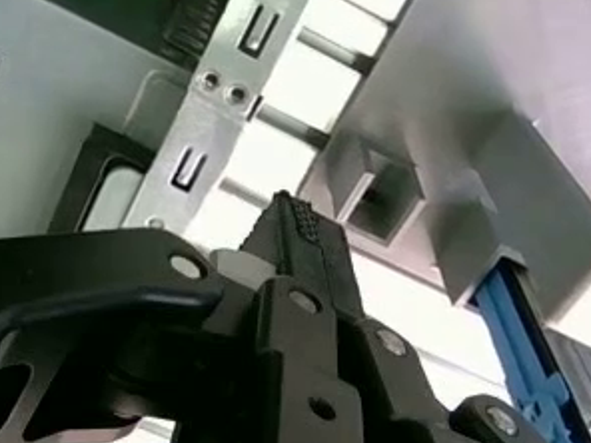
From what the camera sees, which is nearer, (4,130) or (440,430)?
(440,430)

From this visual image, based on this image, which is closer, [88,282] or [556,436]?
[88,282]

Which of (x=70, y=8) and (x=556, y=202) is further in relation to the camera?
(x=556, y=202)

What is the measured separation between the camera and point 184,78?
0.647 ft

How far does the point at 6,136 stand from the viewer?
202 millimetres

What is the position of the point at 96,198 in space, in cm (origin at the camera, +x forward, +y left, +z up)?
(19.9, 5.1, 0.6)

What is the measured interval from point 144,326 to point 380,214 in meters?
0.262

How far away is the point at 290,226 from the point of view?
15.1 cm

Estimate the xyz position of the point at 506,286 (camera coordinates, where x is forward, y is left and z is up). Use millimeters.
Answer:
(345, -90, -28)

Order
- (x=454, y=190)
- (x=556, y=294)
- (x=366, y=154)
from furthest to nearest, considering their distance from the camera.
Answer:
(x=454, y=190)
(x=366, y=154)
(x=556, y=294)

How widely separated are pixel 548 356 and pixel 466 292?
65mm

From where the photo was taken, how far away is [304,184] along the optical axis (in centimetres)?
37.8

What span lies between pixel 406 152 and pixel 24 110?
0.683 feet

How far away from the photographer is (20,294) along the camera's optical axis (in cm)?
9.0

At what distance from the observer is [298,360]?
101 mm

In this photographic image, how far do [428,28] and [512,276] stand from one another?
0.112m

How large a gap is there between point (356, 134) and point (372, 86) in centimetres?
2.3

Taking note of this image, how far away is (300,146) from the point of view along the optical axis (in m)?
0.374

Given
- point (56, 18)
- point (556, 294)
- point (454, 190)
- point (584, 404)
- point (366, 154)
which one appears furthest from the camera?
point (454, 190)

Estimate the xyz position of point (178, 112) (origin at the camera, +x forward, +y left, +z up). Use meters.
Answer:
(0.189, 0.028, 0.026)

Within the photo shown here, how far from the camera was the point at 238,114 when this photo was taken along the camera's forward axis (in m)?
0.188

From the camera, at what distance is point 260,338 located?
0.106 m

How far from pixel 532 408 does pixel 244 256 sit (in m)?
0.186
